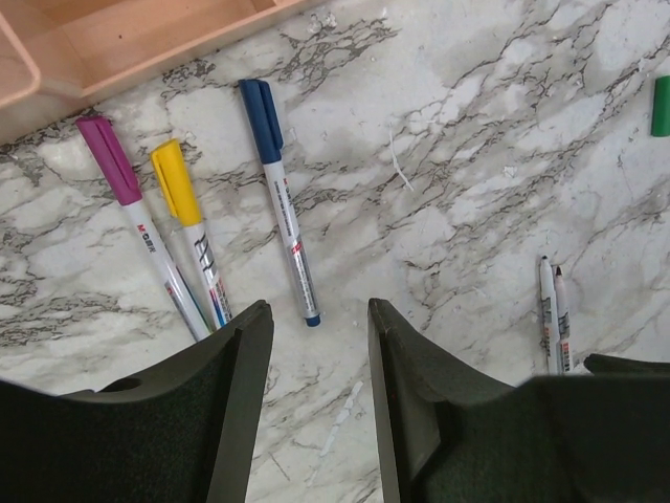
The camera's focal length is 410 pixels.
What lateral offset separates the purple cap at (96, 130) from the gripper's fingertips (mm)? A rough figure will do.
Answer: 99 mm left
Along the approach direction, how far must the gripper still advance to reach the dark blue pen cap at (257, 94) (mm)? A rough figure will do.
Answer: about 105 mm
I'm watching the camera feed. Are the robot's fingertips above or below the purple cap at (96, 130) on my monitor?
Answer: below
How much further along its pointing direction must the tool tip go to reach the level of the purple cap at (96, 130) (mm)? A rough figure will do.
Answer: about 78 mm
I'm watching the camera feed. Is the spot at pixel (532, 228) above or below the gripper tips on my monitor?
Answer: above
